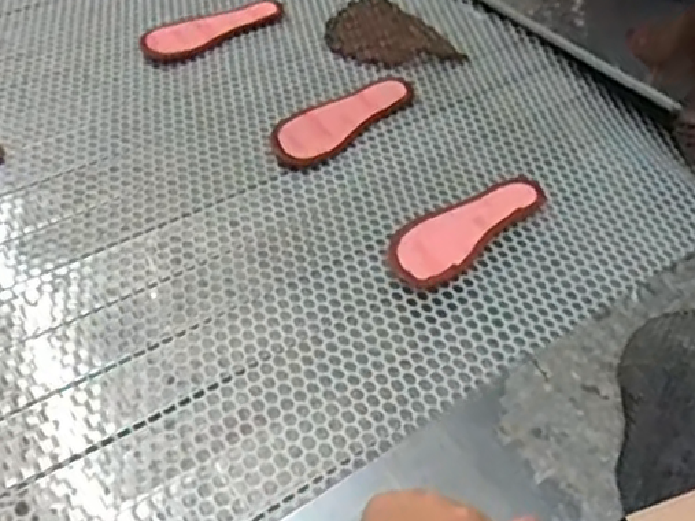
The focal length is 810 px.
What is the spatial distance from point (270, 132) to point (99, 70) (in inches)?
10.08

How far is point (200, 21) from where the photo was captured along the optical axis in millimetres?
1148

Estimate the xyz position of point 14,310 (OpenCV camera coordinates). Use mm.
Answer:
(-314, 47, 761)

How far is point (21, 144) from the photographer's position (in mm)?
933

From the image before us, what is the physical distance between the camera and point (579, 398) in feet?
2.285

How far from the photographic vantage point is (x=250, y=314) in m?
0.780

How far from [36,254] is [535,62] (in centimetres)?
74.4

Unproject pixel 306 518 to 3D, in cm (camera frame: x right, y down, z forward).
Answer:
(-3.1, 19.3, 61.6)

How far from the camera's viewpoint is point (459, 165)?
99.3 centimetres

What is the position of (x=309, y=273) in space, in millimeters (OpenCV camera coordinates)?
(-39, 13, 827)

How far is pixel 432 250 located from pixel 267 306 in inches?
7.39

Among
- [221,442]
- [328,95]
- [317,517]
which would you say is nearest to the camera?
[317,517]

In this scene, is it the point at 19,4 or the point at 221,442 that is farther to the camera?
the point at 19,4

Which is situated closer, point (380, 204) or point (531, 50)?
point (380, 204)

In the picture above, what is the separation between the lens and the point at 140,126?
979mm

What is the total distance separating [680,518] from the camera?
0.624m

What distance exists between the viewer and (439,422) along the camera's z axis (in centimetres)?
66.7

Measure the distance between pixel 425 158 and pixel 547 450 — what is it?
1.445 feet

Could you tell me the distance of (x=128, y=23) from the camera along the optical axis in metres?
1.133

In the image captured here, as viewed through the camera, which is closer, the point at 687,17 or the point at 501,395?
the point at 501,395

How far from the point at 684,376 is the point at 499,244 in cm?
23.8

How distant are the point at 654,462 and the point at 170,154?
61.0 centimetres

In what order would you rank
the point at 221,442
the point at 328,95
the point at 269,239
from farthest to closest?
the point at 328,95 → the point at 269,239 → the point at 221,442
